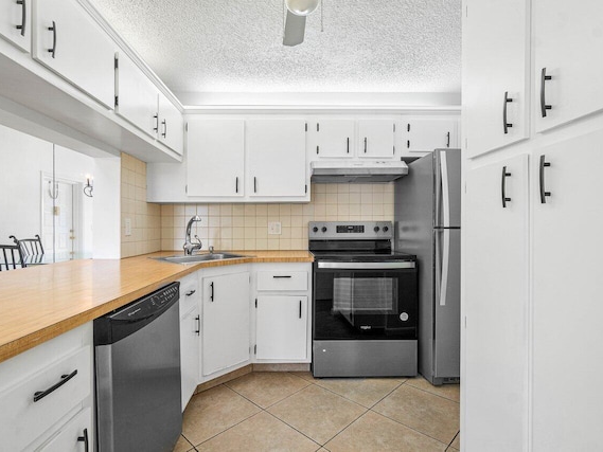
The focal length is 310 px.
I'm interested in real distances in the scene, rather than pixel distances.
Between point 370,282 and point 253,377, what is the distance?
1.14m

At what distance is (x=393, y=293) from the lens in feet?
7.58

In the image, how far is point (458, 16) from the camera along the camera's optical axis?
1.87 m

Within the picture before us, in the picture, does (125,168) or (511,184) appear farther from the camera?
(125,168)

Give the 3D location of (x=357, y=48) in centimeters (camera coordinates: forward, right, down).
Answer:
(222, 41, -128)

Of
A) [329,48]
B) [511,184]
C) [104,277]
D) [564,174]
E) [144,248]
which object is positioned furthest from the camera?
[144,248]

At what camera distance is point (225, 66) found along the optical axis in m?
2.53

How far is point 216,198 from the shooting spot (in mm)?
2759

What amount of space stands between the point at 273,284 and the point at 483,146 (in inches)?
68.7

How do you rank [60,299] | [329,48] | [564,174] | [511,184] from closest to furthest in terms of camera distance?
[564,174] < [511,184] < [60,299] < [329,48]

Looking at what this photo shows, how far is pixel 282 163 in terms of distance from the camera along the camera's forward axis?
2729 millimetres

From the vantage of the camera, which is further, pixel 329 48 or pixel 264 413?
pixel 329 48

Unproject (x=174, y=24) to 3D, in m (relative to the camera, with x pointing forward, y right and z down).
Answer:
(2.03, -0.80, -1.28)

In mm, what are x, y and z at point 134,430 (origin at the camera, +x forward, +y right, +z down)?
(1143, -594, 729)

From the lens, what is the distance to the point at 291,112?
2.73 metres

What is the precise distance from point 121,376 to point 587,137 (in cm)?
148

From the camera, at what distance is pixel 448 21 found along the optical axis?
1931 mm

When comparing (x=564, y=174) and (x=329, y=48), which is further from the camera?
(x=329, y=48)

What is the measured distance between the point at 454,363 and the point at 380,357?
51cm

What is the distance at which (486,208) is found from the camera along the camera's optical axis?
1053 mm

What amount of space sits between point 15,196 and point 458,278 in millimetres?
5906

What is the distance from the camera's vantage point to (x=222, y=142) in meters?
2.74

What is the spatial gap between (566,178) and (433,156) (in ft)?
5.03
